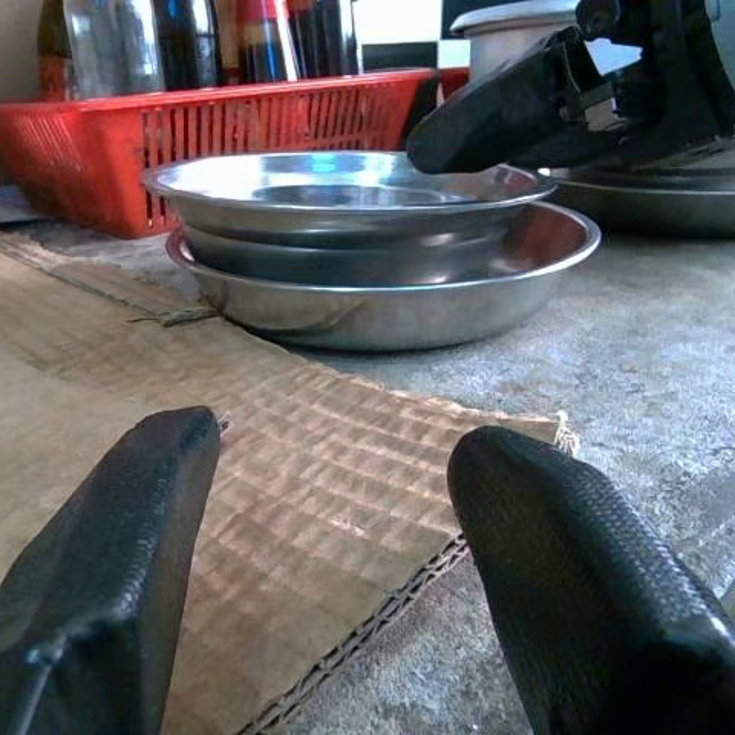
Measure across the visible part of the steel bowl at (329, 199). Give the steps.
True span ≈ 12.1 cm
Edges: (167, 199), (536, 199)
Span in the image = 536 − 167 = 369 px
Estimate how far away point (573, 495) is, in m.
0.072
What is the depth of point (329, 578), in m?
0.110
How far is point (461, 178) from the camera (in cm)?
27.6
